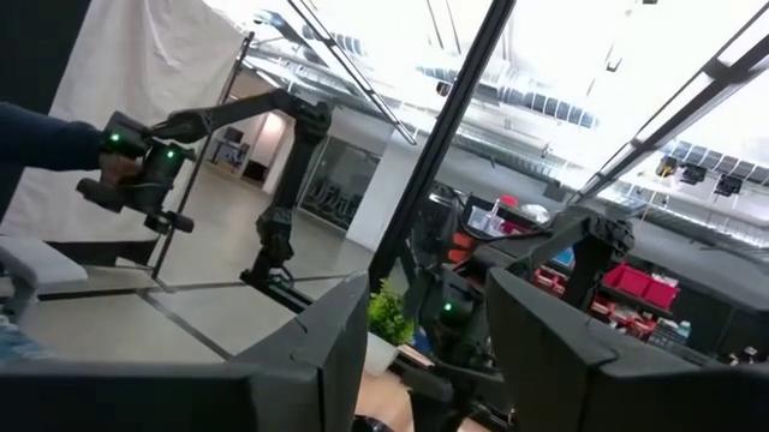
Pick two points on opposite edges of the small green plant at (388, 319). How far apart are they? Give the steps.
Real size ≈ 9.7 cm
Opposite edges: (377, 292), (398, 345)
Size in pixels = √((398 - 377)² + (345 - 292)²) = 57 px
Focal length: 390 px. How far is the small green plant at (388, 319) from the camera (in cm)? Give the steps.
Depth = focal length · real size / size in pixels = 390 · 9.7 / 57 = 66.4 cm
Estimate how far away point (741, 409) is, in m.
0.04
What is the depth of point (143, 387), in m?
0.04
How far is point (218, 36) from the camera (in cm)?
216.5
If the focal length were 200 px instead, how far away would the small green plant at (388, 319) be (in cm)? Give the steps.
Depth = focal length · real size / size in pixels = 200 · 9.7 / 57 = 34.0 cm
